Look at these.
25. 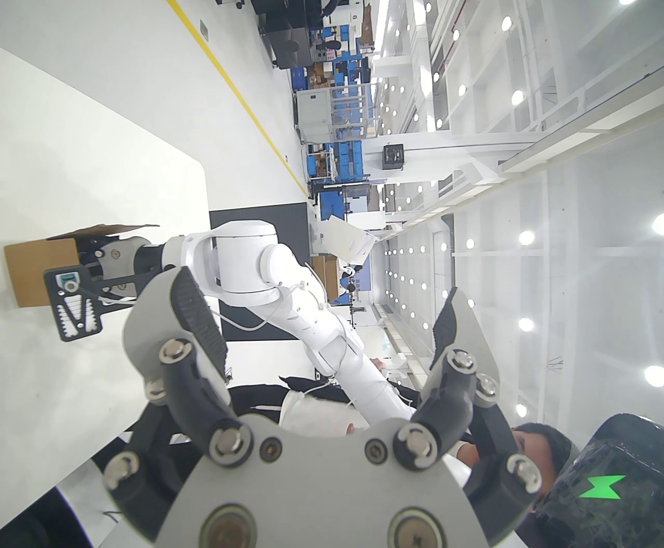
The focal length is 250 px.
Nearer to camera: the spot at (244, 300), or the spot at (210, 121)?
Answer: The spot at (244, 300)
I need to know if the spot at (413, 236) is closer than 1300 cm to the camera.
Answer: Yep
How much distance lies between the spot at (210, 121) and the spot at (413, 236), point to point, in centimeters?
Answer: 630 cm
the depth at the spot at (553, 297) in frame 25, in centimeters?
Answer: 351 cm
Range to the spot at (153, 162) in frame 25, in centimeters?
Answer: 54 cm
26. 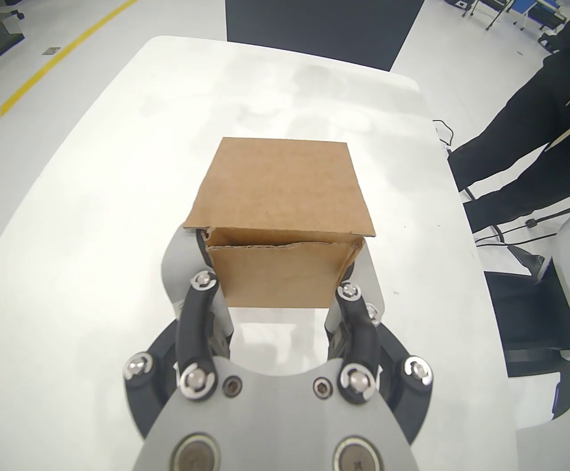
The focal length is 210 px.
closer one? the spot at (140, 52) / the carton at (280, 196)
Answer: The carton at (280, 196)
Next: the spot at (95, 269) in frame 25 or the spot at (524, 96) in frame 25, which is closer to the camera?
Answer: The spot at (95, 269) in frame 25
